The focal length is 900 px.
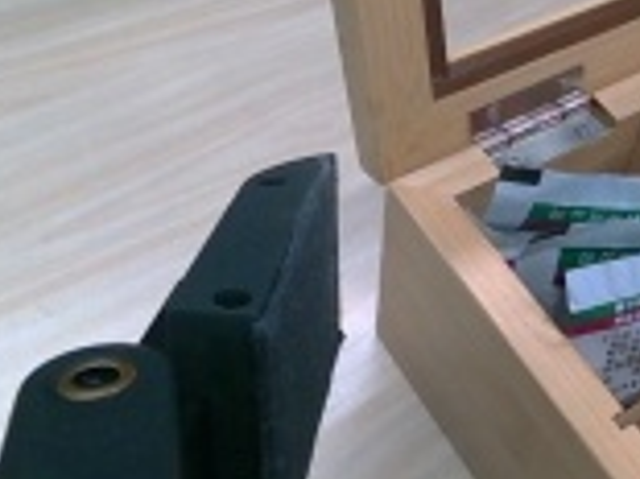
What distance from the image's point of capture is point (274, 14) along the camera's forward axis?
0.372 meters

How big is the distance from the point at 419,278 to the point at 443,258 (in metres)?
0.021

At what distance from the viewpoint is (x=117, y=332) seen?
28.6 cm

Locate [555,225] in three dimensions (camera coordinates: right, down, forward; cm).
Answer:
(5.7, -0.3, 20.9)

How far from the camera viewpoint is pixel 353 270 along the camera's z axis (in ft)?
0.976

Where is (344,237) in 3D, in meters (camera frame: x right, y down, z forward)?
(0.009, -0.001, 0.305)

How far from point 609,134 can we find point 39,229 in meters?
0.186

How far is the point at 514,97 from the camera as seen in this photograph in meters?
0.230

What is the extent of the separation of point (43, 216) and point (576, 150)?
178mm

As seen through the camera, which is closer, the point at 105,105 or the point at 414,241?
the point at 414,241

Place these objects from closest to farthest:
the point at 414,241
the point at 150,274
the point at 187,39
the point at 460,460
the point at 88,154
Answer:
the point at 414,241 → the point at 460,460 → the point at 150,274 → the point at 88,154 → the point at 187,39

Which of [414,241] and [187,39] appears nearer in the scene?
[414,241]

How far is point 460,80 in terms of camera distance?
0.221m

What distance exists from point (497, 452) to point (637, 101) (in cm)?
10.2

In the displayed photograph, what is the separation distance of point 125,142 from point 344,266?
9.4 cm

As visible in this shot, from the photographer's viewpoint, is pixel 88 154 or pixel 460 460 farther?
pixel 88 154

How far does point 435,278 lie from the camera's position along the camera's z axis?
0.219 m

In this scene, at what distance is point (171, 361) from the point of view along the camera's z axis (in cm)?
7.7

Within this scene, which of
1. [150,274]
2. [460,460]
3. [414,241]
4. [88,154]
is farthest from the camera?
[88,154]

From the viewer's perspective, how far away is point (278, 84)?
34.8 cm

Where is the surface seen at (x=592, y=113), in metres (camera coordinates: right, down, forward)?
(0.075, -0.034, 0.237)

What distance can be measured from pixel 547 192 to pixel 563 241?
0.043 feet

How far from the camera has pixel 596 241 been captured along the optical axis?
0.208m
